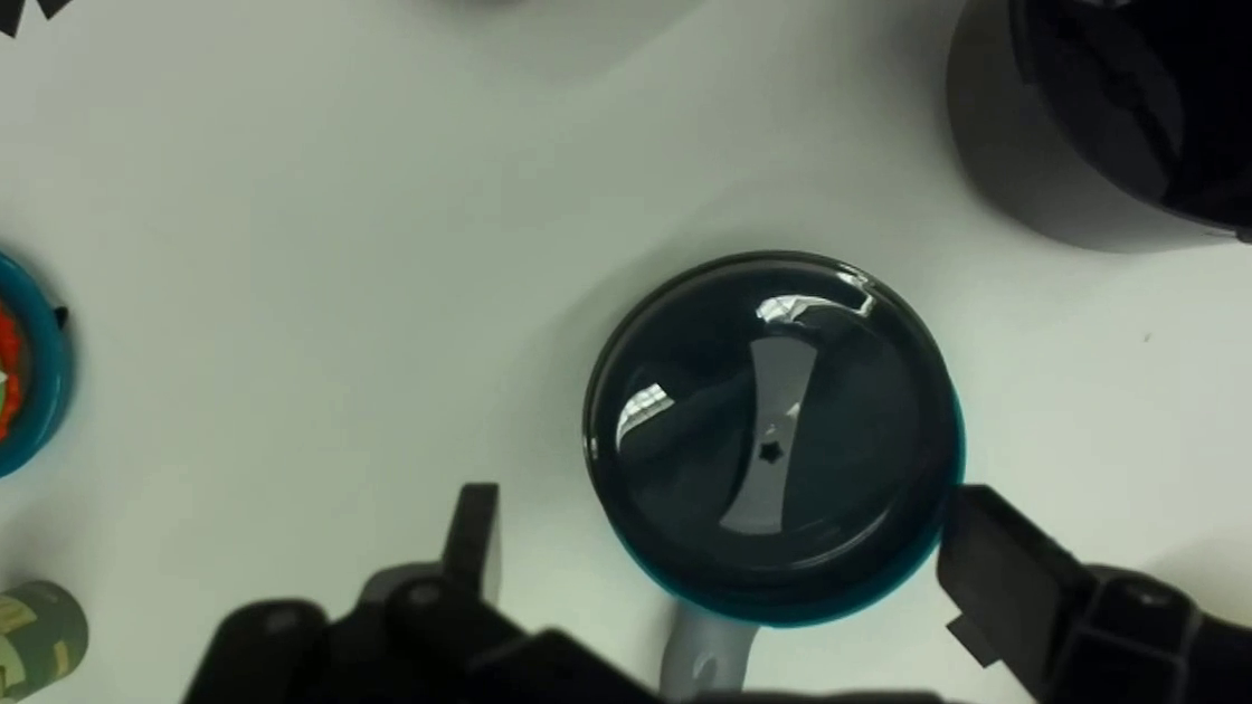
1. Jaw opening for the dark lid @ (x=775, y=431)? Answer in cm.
11.2 centimeters
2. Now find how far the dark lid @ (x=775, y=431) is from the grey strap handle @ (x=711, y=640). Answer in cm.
7.4 centimeters
